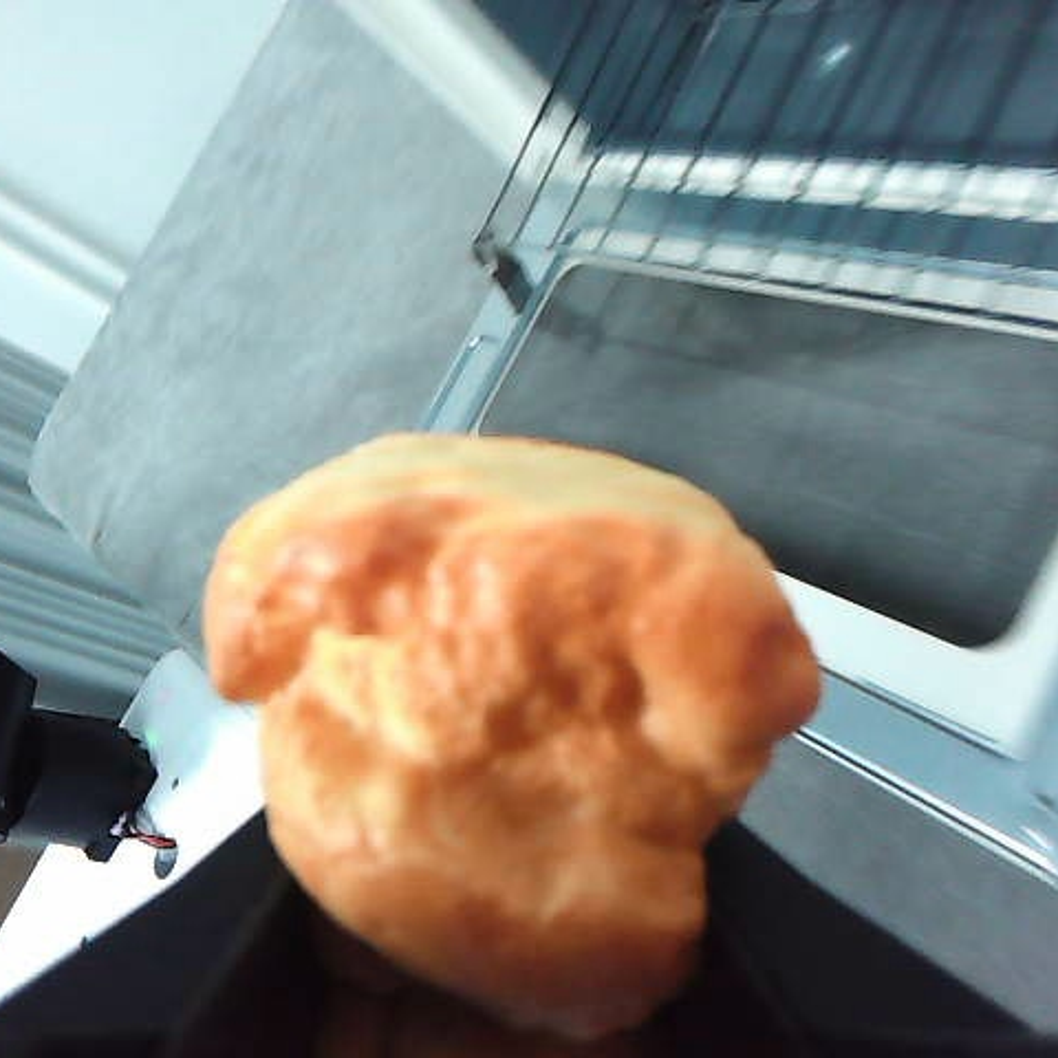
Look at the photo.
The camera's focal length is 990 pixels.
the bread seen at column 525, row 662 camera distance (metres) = 0.07
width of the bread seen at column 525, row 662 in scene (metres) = 0.05
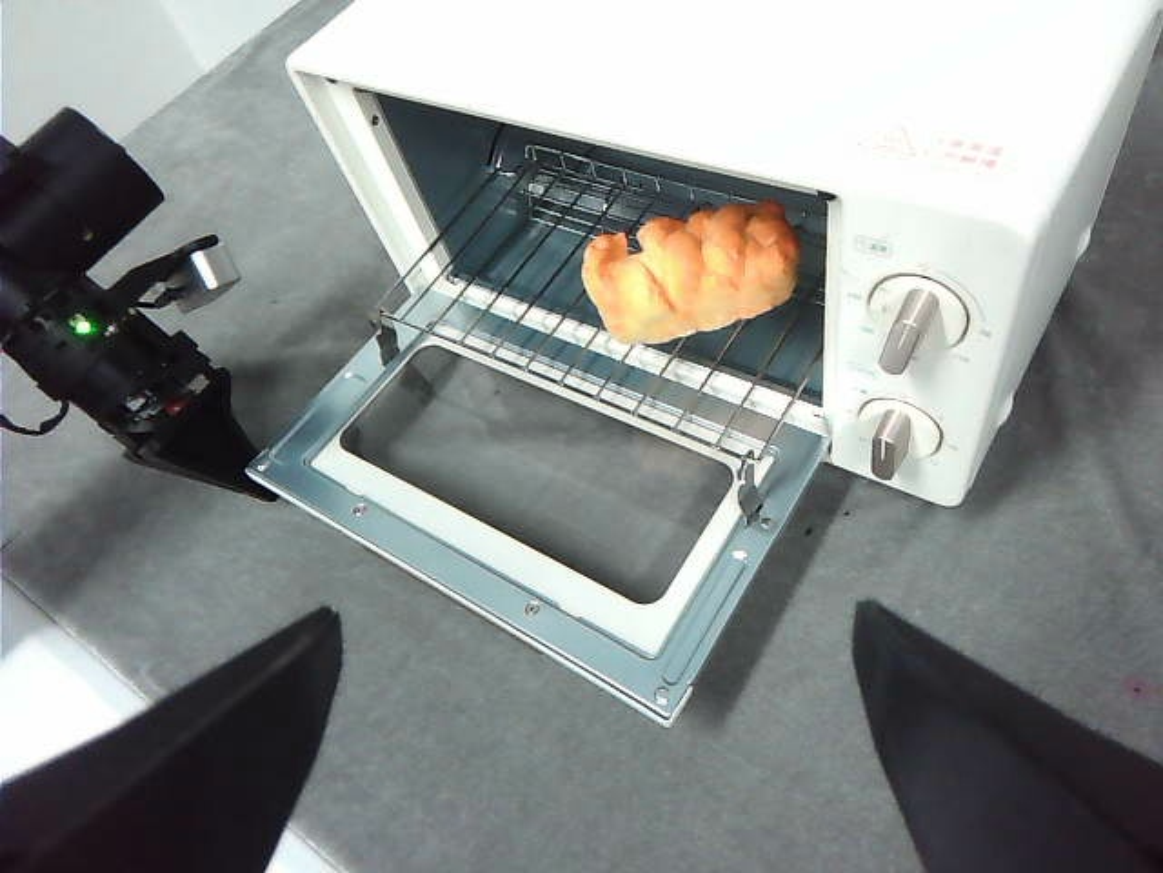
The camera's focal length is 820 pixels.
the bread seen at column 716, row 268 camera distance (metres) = 0.40
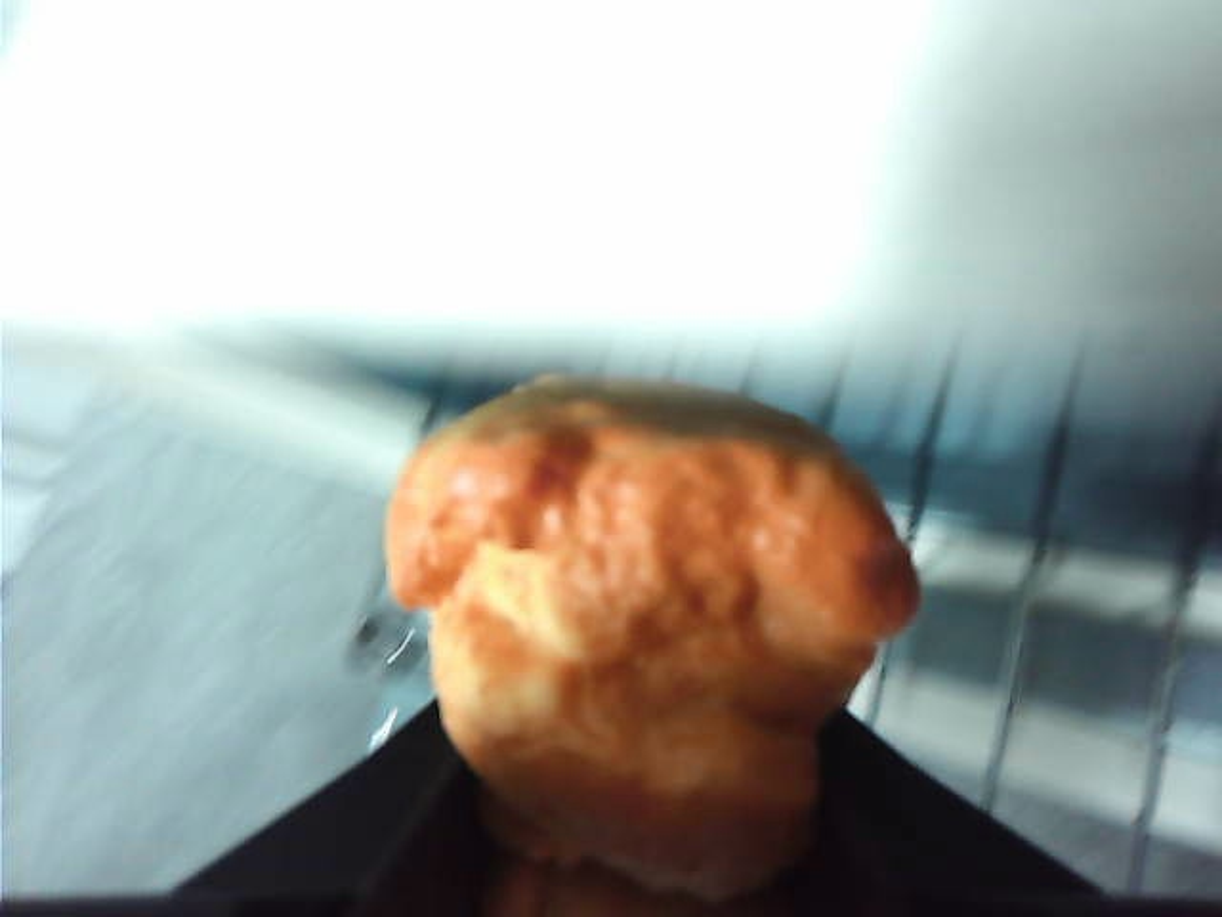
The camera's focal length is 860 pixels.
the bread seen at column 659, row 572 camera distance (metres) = 0.07
